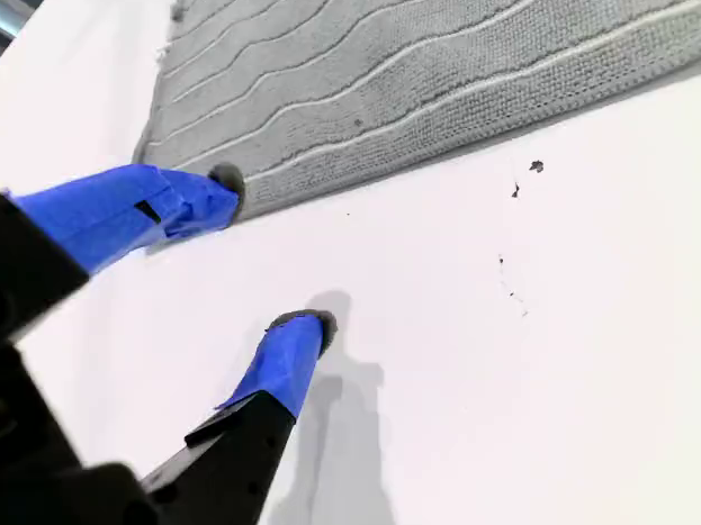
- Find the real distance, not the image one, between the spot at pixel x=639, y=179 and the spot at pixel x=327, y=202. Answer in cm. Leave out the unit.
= 9.7
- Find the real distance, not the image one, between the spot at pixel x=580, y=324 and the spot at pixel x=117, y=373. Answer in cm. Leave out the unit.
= 18.3
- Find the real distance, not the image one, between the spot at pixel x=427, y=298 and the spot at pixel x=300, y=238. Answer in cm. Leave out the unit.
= 5.8
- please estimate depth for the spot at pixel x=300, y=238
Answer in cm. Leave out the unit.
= 18.1
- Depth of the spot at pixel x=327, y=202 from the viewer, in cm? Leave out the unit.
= 17.9
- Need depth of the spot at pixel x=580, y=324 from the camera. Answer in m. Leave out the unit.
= 0.117
